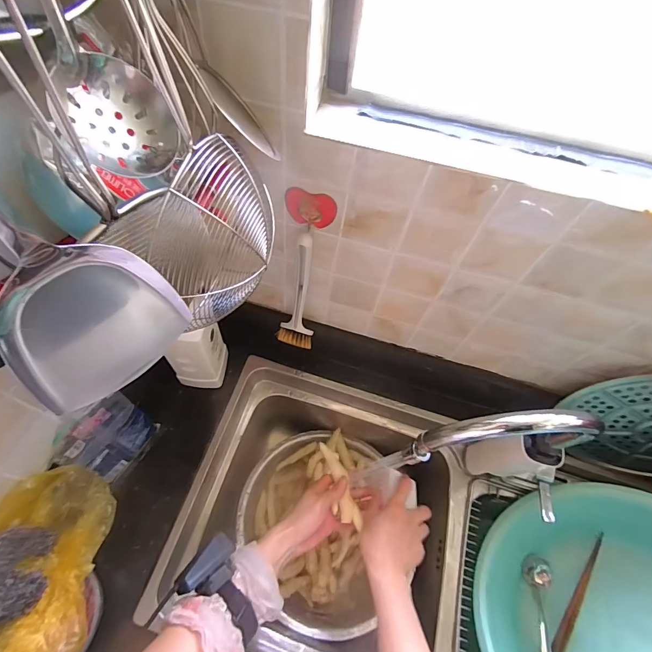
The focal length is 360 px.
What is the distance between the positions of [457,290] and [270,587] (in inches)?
16.96

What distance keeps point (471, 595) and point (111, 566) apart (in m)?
0.560

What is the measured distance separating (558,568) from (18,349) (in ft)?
2.749

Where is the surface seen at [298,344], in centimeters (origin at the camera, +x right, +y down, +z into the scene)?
(-4.8, 2.7, 59.5)

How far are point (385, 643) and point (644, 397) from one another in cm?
46.0

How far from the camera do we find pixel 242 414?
694mm

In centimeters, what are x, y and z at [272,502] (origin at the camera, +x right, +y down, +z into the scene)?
(-11.3, 35.6, 75.5)

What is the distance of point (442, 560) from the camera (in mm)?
636

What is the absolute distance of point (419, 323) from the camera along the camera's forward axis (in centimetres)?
56.2

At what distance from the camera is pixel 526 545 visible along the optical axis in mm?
692

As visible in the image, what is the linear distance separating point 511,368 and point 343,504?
34.3 cm

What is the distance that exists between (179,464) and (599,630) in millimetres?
730

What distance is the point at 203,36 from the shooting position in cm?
28.9

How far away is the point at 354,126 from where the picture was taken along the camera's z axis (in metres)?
0.351

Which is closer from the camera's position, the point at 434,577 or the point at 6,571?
the point at 6,571

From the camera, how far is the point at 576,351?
52.4cm

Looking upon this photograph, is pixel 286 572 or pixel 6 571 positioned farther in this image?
pixel 286 572

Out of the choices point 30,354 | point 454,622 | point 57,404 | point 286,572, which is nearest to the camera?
point 30,354

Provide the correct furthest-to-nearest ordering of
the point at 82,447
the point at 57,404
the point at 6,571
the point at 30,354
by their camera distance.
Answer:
the point at 82,447
the point at 6,571
the point at 57,404
the point at 30,354

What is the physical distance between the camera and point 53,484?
46.0 centimetres

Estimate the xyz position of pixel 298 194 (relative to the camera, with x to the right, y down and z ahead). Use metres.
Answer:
(-0.034, -0.157, 0.414)

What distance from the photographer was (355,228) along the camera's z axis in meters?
0.438
